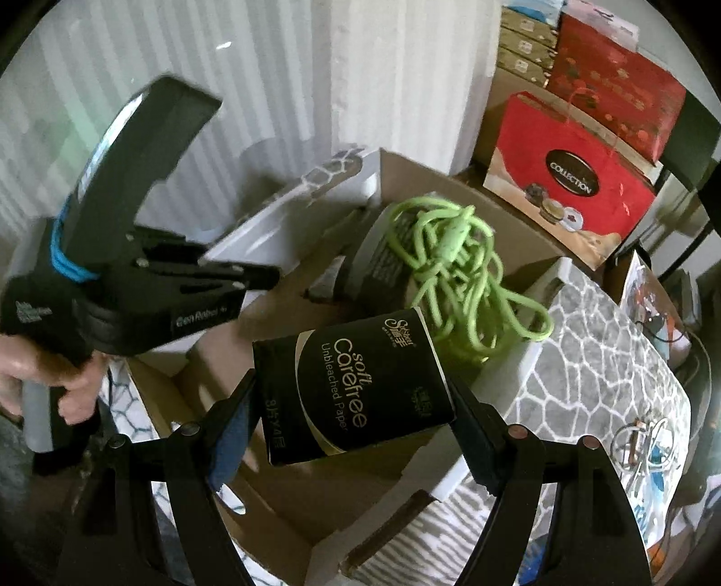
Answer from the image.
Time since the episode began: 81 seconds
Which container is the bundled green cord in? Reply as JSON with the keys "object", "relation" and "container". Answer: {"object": "bundled green cord", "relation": "in", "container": "open cardboard box"}
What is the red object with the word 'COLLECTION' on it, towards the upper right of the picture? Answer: A red gift bag or box
Please determine how far apart the spot at pixel (261, 445) and the box near (288, 496) are. [cm] Roughly is fine. Write numbers in words. Answer: four centimetres
Looking at this photo, is the black tissue pack near (353, 390) or the spot at pixel (261, 445) farther from where the picture was taken? Answer: the spot at pixel (261, 445)
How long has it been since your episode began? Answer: 81 seconds
What's the spatial distance between the spot near (383, 266) and the black tissue pack near (353, 390)? [cm] Roughly is fine. Write numbers in words. Answer: nine centimetres
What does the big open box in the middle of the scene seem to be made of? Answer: Cardboard
How far would I have to move to get from the spot at pixel (543, 143) to the spot at pixel (186, 115) in a straight line? [cm] Roughly is fine. Write numbers in words. Answer: fifty-three centimetres
